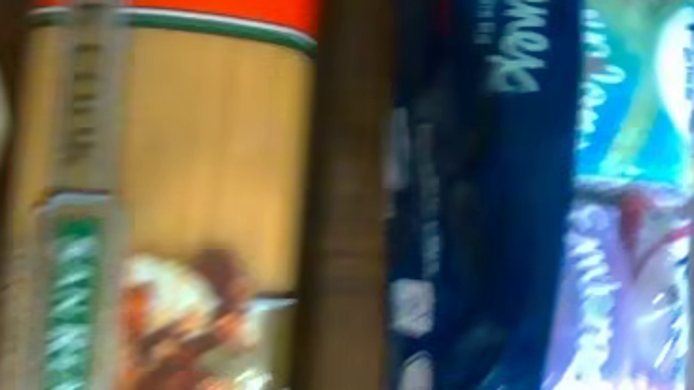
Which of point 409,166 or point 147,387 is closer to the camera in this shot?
point 147,387

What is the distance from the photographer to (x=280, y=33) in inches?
7.12

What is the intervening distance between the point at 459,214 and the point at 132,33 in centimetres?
10.1

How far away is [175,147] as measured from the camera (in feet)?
0.555

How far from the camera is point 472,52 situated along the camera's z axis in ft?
0.506

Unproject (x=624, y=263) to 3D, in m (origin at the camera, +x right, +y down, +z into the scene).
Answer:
(0.063, 0.016, 0.151)

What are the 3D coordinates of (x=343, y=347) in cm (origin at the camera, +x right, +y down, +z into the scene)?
(-0.2, 5.0, 20.3)

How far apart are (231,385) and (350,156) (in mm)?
85

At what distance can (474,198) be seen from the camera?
0.505 ft

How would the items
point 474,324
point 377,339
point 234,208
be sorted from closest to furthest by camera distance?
point 474,324, point 234,208, point 377,339

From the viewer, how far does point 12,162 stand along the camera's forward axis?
0.186 metres

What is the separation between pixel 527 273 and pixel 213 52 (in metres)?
0.101

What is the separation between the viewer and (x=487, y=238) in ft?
0.495

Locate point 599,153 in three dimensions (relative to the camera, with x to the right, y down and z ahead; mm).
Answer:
(56, -9, 150)

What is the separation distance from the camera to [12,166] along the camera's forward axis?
0.186m

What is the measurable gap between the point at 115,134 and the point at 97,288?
0.043m

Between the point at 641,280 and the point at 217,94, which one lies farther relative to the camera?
the point at 217,94

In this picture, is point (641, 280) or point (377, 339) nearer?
point (641, 280)

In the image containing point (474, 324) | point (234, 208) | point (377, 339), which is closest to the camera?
point (474, 324)

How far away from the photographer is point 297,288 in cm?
20.2

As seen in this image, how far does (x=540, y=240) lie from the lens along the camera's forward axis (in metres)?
0.146

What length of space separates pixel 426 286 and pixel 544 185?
0.041m

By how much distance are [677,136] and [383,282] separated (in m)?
0.092
